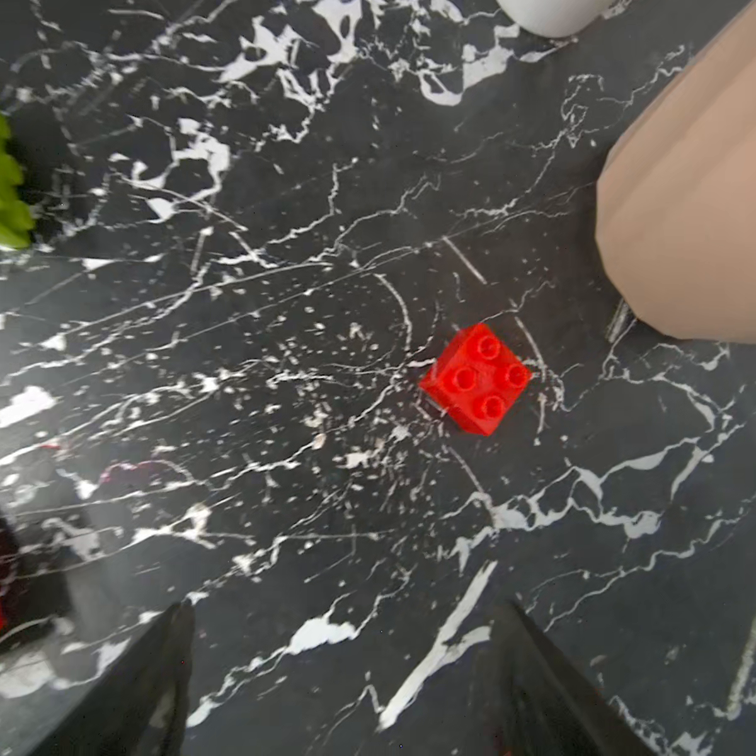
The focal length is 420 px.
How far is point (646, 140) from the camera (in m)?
0.172
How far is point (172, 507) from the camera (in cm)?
16.9
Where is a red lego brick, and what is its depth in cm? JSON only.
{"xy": [477, 379], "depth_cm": 17.0}
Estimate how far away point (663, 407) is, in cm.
21.3
